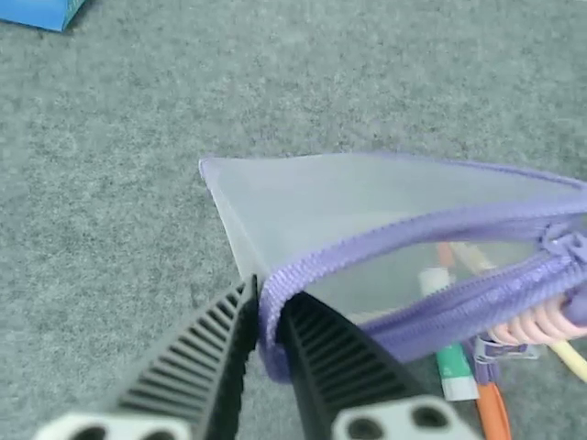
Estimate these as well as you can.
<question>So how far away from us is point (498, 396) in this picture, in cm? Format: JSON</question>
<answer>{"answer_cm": 25.3}</answer>
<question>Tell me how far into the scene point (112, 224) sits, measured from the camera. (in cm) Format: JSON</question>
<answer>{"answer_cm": 28.6}</answer>
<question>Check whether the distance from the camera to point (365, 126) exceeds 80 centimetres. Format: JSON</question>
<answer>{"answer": false}</answer>
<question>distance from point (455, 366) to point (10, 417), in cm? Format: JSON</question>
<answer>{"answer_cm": 26.2}</answer>
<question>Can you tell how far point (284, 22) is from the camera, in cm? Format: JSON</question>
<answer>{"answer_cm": 37.9}</answer>
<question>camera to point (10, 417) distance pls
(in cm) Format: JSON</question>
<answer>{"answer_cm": 23.6}</answer>
